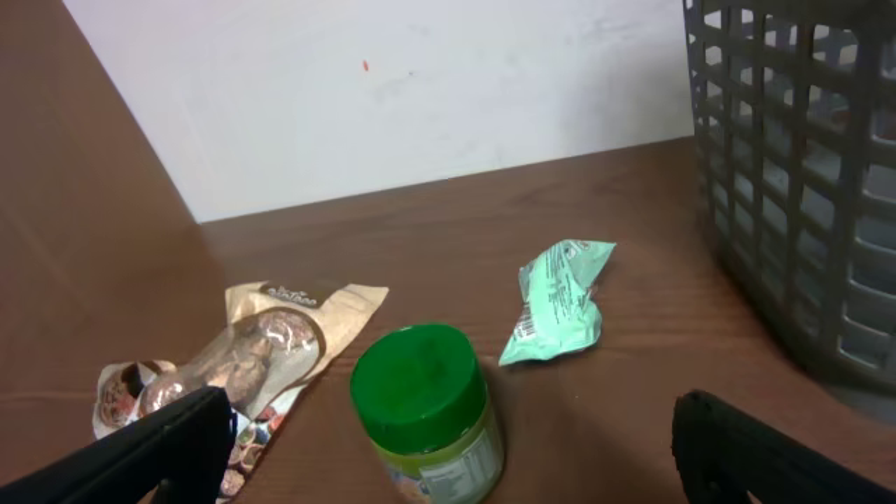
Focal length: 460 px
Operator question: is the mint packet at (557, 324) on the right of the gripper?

Yes.

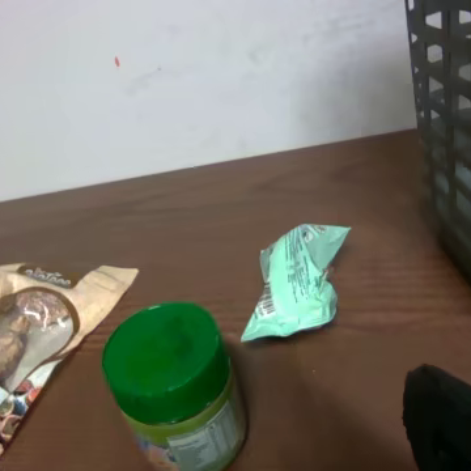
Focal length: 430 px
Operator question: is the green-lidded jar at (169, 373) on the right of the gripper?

No.

